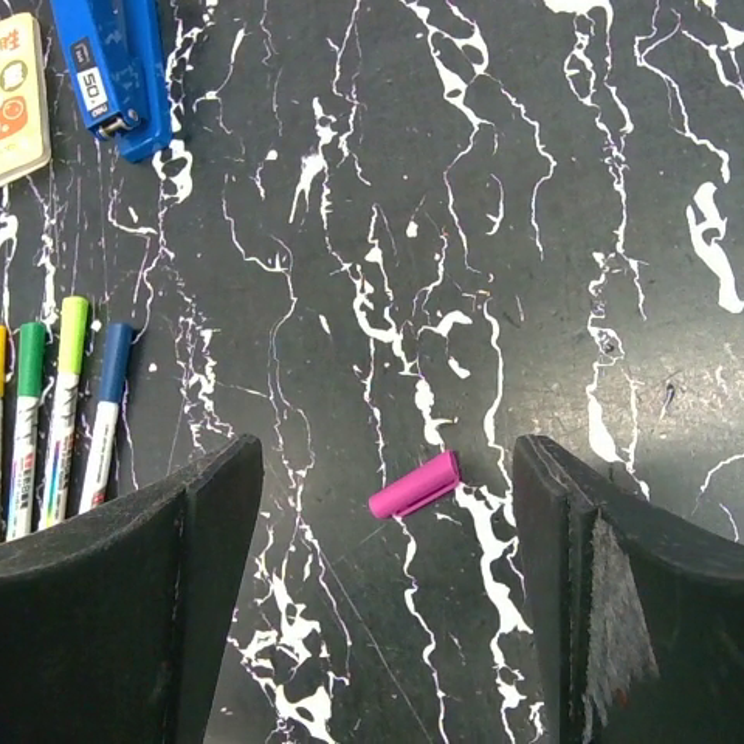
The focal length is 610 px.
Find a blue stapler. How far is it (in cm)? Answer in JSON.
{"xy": [110, 37], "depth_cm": 31.2}
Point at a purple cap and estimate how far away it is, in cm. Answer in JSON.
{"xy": [413, 492], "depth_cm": 25.2}
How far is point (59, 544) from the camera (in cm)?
7.8
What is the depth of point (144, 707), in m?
0.082
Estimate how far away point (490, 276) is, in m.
0.262
